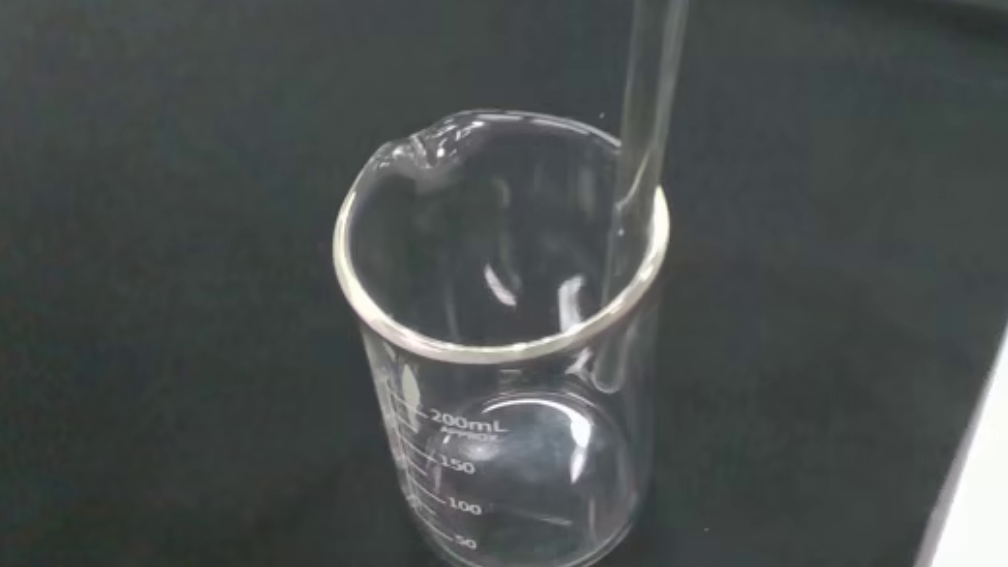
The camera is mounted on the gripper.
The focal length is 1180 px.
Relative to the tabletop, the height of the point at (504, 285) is 52 millimeters.
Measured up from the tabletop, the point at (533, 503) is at 36 millimeters.
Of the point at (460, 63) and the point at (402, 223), the point at (460, 63) is lower.
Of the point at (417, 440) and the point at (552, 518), the point at (552, 518) is lower.
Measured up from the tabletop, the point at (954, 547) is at 77 millimeters.
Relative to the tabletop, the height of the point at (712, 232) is 0 millimeters.
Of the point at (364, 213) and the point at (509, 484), the point at (509, 484) is lower.
